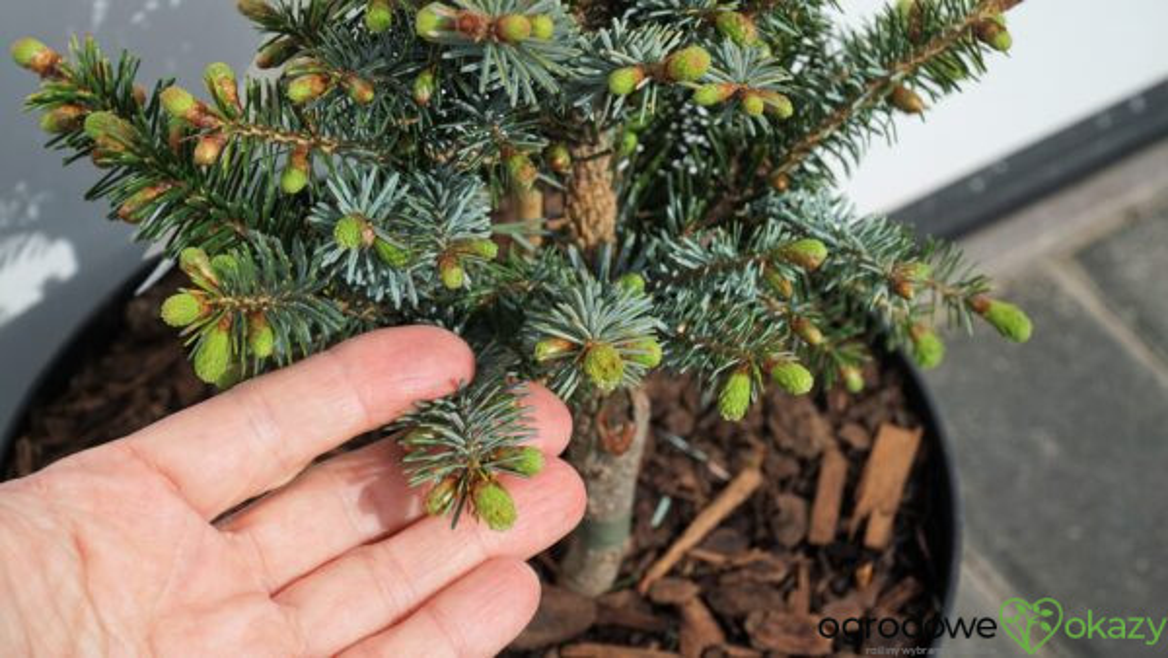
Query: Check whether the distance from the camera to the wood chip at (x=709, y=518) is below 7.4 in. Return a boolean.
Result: false
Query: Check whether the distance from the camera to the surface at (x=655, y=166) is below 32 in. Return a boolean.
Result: true
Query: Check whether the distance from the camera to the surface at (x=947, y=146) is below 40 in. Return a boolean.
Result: true
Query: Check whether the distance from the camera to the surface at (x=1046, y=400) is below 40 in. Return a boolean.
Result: true
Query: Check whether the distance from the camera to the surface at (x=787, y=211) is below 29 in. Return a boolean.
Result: true
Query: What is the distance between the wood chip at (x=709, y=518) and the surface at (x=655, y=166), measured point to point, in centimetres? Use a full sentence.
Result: The vector from the wood chip at (x=709, y=518) to the surface at (x=655, y=166) has a length of 11.1 cm.
